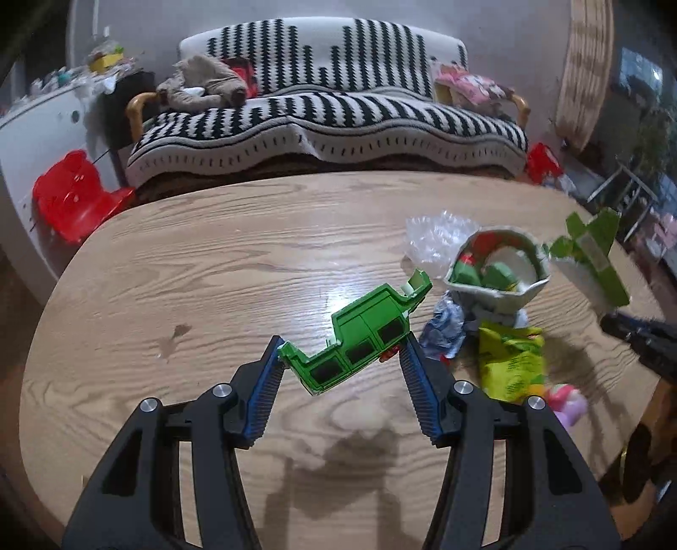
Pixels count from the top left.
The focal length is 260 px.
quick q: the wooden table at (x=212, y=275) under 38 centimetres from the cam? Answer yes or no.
yes
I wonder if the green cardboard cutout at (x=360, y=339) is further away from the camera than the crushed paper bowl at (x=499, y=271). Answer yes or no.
no
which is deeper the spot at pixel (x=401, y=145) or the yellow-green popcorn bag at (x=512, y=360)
the spot at pixel (x=401, y=145)
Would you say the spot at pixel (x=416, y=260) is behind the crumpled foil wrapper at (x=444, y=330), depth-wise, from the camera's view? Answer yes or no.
yes
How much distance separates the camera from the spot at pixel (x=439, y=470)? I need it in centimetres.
13.7 centimetres
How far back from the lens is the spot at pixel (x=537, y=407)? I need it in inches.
2.2 inches
